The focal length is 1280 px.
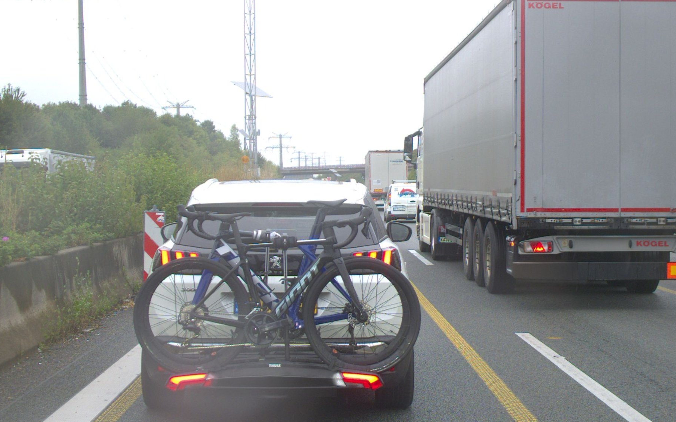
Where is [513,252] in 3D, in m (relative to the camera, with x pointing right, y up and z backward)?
(2.42, -0.57, -17.61)

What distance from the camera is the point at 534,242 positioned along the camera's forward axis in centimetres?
1536

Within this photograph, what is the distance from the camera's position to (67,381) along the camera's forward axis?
1005 cm

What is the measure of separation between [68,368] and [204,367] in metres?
3.78

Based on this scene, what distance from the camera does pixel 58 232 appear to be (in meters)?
16.0

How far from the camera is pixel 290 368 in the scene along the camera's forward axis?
7.17 metres

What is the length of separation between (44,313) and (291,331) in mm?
5667

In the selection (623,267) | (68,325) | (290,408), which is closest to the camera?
(290,408)

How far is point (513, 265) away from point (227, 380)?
35.3 ft

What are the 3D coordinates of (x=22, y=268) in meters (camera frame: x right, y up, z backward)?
(-2.86, -0.52, -11.61)

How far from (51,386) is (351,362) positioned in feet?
10.7

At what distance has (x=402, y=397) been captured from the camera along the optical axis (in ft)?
23.7

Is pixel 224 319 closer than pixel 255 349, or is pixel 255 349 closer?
pixel 255 349

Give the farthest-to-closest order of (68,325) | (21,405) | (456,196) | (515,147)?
(456,196)
(515,147)
(68,325)
(21,405)

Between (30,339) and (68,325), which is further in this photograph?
(68,325)

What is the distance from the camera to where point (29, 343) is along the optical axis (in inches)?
439

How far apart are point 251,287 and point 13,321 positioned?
4314 millimetres

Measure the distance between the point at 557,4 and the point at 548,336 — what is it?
5638 mm

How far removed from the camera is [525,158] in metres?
15.3

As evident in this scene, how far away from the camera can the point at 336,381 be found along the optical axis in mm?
7199

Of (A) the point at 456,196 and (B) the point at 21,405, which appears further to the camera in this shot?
(A) the point at 456,196

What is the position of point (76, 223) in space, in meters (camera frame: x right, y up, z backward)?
(-3.26, -0.15, -15.92)

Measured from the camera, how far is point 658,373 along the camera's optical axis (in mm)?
10508
